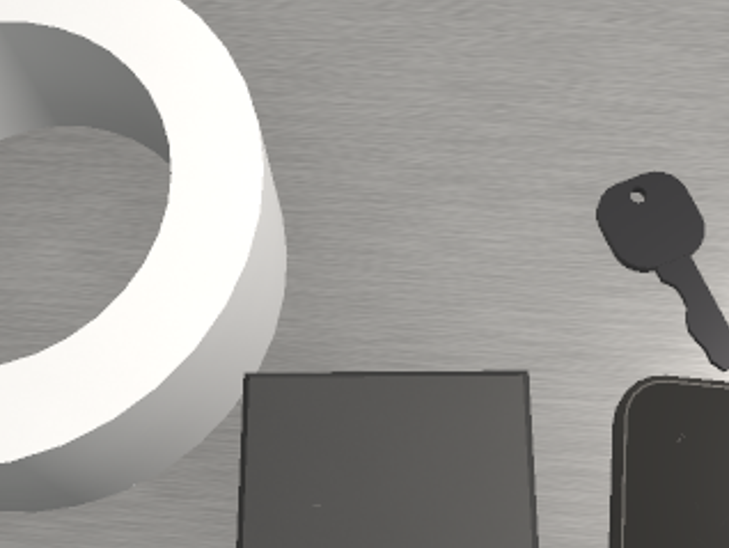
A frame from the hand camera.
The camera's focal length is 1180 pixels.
Operator: The point at <381, 170> to the key at <668, 253>, how far, in centimetres?
Robot: 7 centimetres.
Operator: What distance is the key at <668, 253> from the camera at, in centimetres?
Robot: 27 centimetres.
Operator: Can you tell how far the block at <388, 530> is from the camera, in centimetres?
Robot: 20 centimetres.
Operator: How far does the point at <69, 331> lie from the point of view of this shot, in centimetres?
Robot: 27 centimetres.
Operator: Which sits closer to the camera, the point at <97, 539> or the point at <246, 498>, in this frame?
Robot: The point at <246, 498>.
Operator: How far is the point at <473, 390> from me, looking through this camera, in centimetres?
Robot: 21 centimetres.
Operator: The point at <542, 296> or the point at <418, 519>: which one is farther away from the camera?
Robot: The point at <542, 296>.
Operator: How far apart are the block at <388, 530> and the point at <69, 331> in real space, point to point, in centimetres?
Robot: 10 centimetres.
